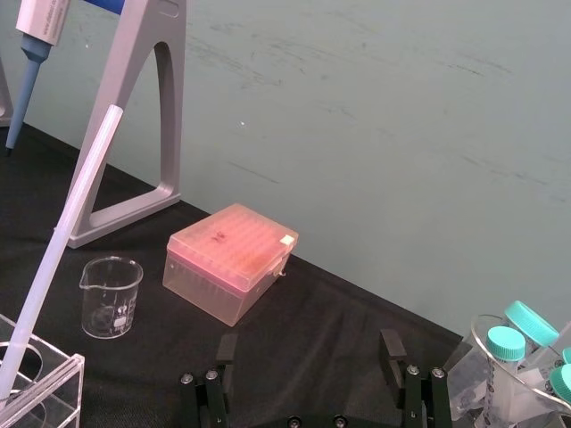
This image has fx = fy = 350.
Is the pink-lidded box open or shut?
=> The box is shut.
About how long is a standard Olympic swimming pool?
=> 50 metres
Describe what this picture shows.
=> A black-covered surface against a grey-green wall holds a glass beaker, a closed box with a pink lid, a pipette on a stand, a clear rack with a long pale rod, and a container of tubes with teal caps, with black gripper fingers at the bottom edge.
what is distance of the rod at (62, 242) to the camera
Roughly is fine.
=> 0.12 meters.
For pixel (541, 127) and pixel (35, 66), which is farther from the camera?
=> Pixel (541, 127).
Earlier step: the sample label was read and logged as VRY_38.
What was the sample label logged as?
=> VRY_38
